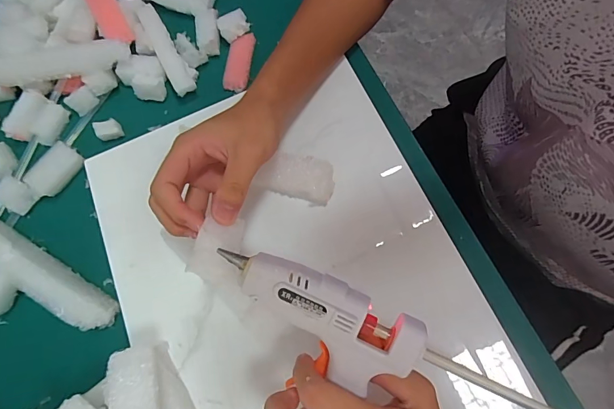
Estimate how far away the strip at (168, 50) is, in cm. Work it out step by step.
Opposite edges: (142, 4), (190, 92)
Actual size ≈ 10.9 cm
Apparent size = sqrt((190 - 142)^2 + (92 - 4)^2) = 100 px
Focal length ≈ 390 px
Depth = focal length * actual size / apparent size = 390 * 10.9 / 100 = 42.5 cm
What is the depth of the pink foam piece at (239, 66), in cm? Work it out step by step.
Opposite edges: (247, 33), (236, 92)
Actual size ≈ 6.8 cm
Apparent size = sqrt((247 - 236)^2 + (92 - 33)^2) = 60 px
Depth = focal length * actual size / apparent size = 390 * 6.8 / 60 = 44.2 cm
